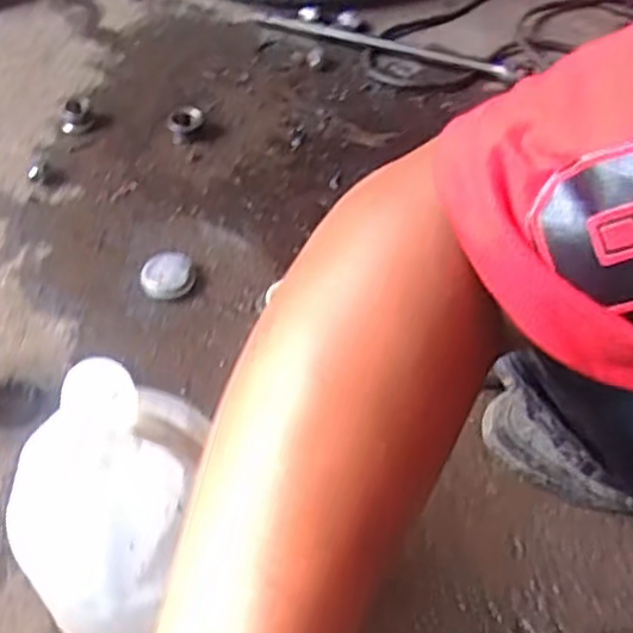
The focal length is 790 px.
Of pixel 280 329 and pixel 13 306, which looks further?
pixel 13 306

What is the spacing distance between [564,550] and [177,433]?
38.2 centimetres

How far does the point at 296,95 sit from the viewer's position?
0.965 metres

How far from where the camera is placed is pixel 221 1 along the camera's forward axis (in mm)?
1057

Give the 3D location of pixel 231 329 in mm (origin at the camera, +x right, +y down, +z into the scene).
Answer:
(-83, 12, 760)

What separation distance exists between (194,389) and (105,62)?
496 millimetres

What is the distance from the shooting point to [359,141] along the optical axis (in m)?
0.922

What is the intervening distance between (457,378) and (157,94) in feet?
2.504

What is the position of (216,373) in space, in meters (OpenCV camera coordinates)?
(-0.094, 0.052, 0.728)

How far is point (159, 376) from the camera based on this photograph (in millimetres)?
730

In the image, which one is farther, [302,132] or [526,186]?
[302,132]

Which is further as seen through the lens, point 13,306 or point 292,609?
point 13,306

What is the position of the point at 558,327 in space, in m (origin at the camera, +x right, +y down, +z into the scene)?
(0.074, 0.003, 0.258)

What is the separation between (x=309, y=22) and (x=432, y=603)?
2.411 ft

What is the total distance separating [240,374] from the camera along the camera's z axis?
0.900 ft

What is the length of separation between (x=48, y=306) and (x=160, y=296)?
0.113m

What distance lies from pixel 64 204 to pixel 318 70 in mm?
367

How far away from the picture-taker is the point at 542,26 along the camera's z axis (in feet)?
3.486

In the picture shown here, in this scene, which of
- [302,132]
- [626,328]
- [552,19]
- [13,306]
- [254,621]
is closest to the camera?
[254,621]

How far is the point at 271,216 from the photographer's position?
0.843 meters

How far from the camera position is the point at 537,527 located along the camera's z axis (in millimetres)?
677

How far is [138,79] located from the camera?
93.7 cm

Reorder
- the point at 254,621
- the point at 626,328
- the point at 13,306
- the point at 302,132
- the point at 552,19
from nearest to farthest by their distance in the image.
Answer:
the point at 254,621, the point at 626,328, the point at 13,306, the point at 302,132, the point at 552,19
